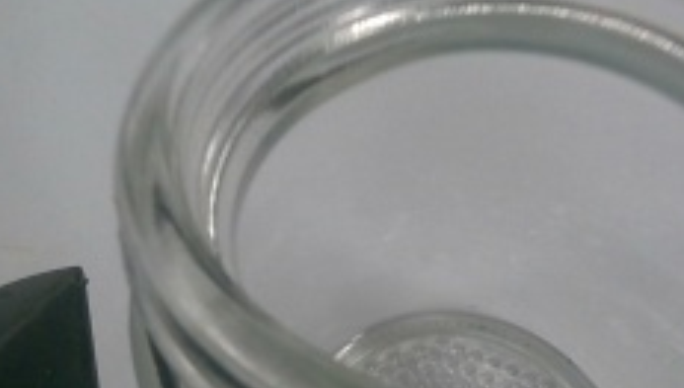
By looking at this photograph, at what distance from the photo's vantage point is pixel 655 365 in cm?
13.7

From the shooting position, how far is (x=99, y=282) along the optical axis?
6.48 inches

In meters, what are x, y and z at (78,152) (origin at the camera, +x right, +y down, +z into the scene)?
(-0.079, -0.012, 0.197)

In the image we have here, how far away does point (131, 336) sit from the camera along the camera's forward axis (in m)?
0.151

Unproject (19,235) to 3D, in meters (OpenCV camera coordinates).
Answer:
(-0.089, 0.012, 0.177)

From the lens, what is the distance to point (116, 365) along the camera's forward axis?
143mm

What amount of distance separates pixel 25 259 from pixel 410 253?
0.103 m

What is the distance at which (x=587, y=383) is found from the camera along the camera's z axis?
135 millimetres

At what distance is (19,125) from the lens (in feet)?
0.679

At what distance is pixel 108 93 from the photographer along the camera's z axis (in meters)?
0.214

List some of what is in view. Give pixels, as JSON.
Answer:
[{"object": "jar", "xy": [531, 265]}]

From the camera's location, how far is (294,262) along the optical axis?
175mm

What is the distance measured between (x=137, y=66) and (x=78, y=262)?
8.0 cm

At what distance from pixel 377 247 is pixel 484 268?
0.095ft

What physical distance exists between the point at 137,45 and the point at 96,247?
3.42 inches
